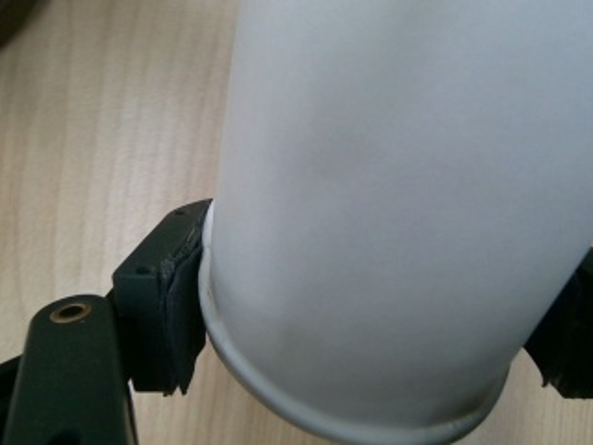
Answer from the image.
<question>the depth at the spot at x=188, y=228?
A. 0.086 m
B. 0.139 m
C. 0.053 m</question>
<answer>A</answer>
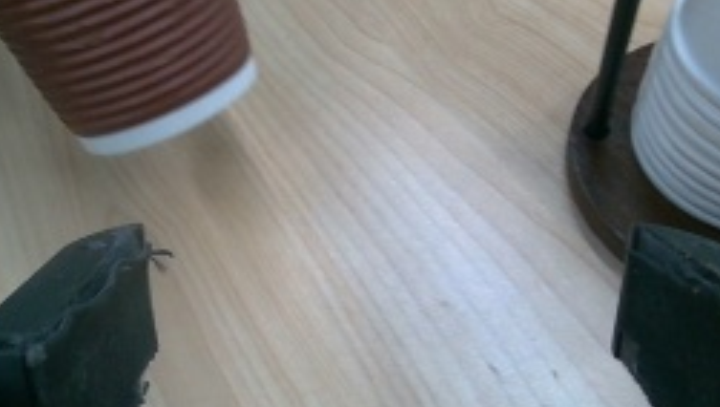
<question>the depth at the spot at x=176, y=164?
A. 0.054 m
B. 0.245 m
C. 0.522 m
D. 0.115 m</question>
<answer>B</answer>
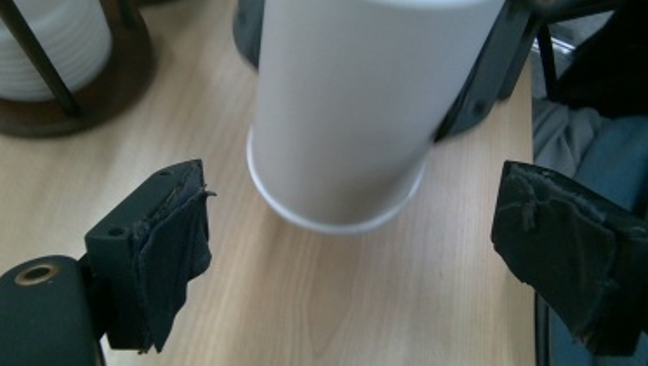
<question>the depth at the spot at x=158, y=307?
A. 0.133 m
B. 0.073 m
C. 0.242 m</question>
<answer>B</answer>
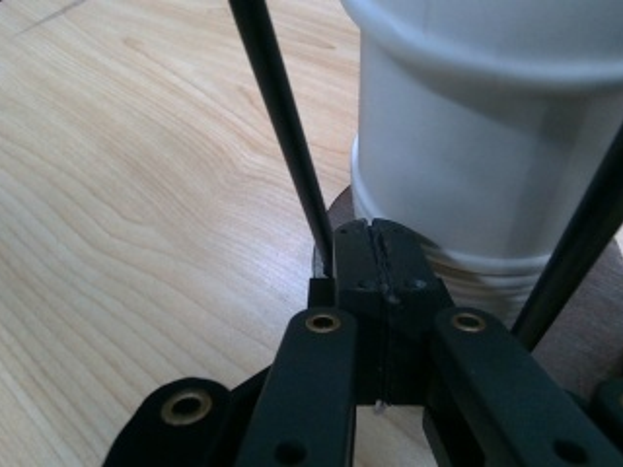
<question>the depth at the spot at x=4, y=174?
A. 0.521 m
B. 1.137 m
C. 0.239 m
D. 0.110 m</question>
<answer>C</answer>
